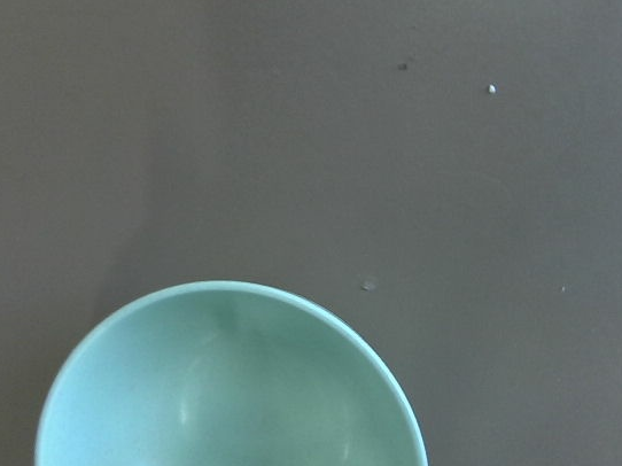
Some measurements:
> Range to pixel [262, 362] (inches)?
8.9 in
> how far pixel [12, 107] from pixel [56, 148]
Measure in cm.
2.9 cm
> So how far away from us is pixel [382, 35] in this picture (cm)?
21.9 cm
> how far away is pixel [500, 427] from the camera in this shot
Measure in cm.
22.3 cm
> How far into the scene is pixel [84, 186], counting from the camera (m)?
0.242 m
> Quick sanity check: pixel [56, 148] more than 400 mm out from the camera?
no
